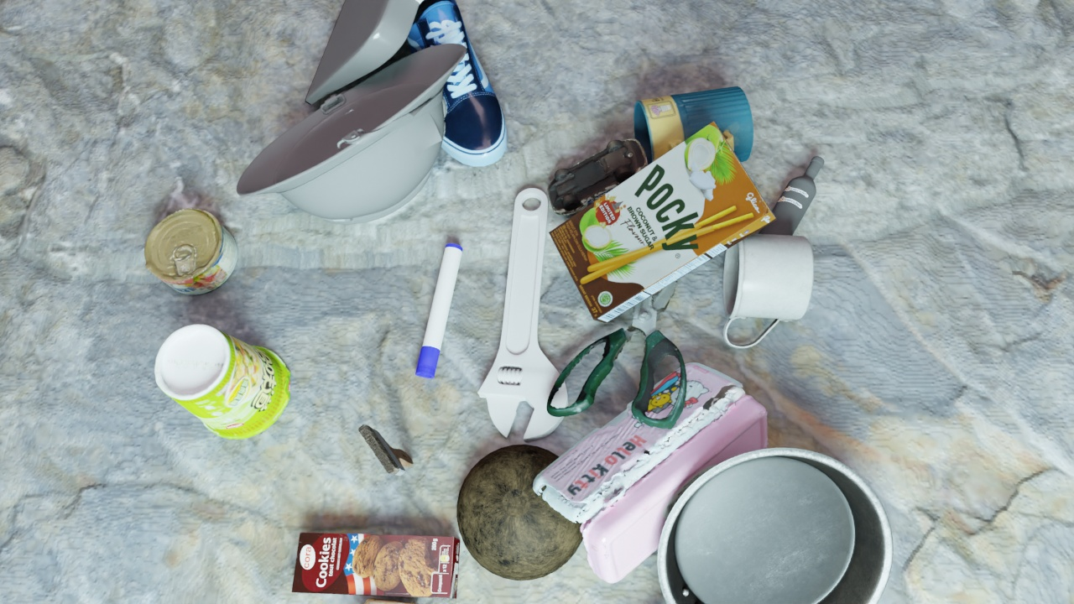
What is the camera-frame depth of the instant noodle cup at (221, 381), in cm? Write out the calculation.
Edges: (169, 335), (276, 421)
Physical size parallel to the image plane ≈ 13.0 cm
Size in the image = √((276 - 169)² + (421 - 335)²) = 137 px
Focal length ≈ 770 px
Distance = focal length · physical size / size in the image = 770 · 13.0 / 137 = 73.1 cm
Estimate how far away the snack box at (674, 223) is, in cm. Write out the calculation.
Edges: (571, 277), (744, 170)
Physical size parallel to the image plane ≈ 19.1 cm
Size in the image = √((744 - 571)² + (277 - 170)²) = 203 px
Distance = focal length · physical size / size in the image = 770 · 19.1 / 203 = 72.4 cm
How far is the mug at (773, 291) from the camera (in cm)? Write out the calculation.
Edges: (755, 234), (754, 345)
Physical size parallel to the image plane ≈ 10.7 cm
Size in the image = √((755 - 754)² + (345 - 234)²) = 111 px
Distance = focal length · physical size / size in the image = 770 · 10.7 / 111 = 74.2 cm
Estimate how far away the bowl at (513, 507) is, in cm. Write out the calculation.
Edges: (519, 444), (519, 580)
Physical size parallel to the image plane ≈ 12.1 cm
Size in the image = 580 - 444 = 136 px
Distance = focal length · physical size / size in the image = 770 · 12.1 / 136 = 68.5 cm
